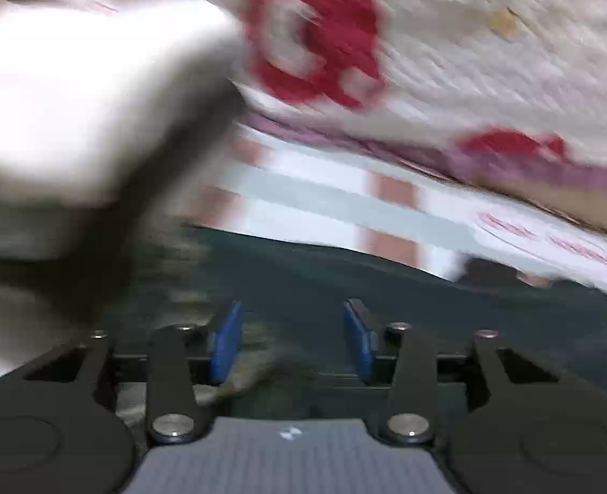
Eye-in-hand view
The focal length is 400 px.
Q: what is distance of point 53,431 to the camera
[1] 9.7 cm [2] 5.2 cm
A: [2]
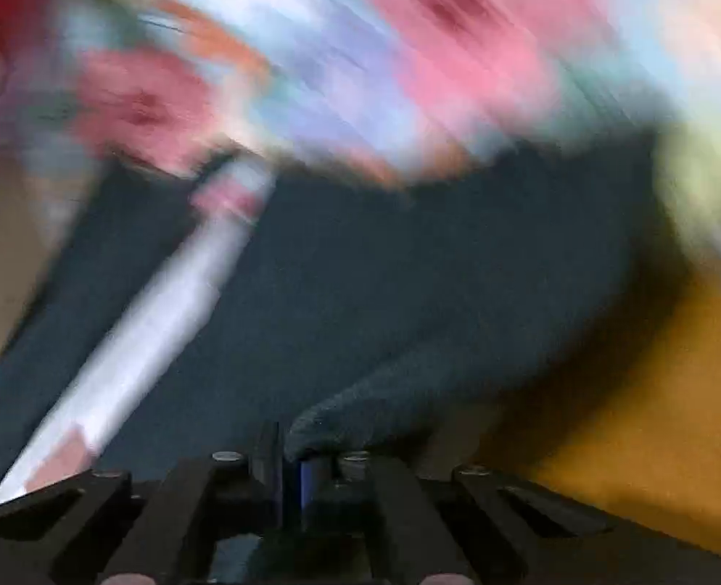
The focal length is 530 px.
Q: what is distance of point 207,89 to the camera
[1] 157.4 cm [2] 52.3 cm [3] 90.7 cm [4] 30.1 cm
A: [2]
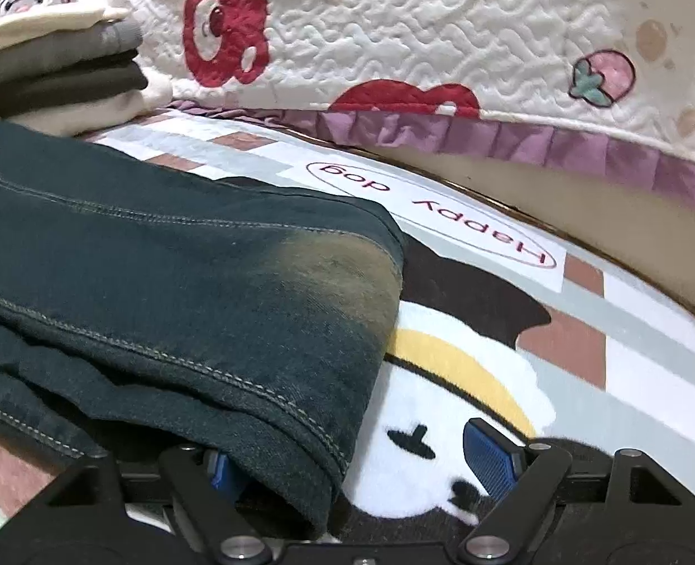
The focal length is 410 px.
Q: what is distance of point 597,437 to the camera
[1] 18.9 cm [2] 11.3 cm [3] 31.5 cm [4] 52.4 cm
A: [1]
